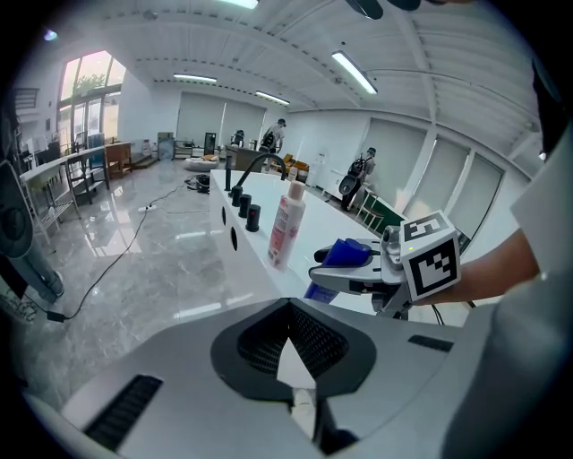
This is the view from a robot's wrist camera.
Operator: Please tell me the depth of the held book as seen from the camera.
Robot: Not found.
Operator: Find a dark faucet. Give the pixel, then the depth in cm.
Robot: column 246, row 172, 61 cm
